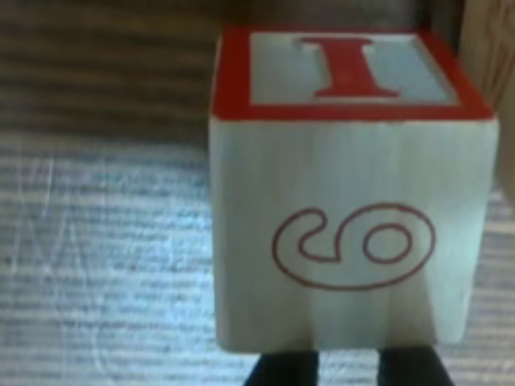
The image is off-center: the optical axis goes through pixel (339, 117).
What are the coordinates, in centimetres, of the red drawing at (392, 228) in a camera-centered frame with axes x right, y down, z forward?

(0.6, 1.2, 7.1)

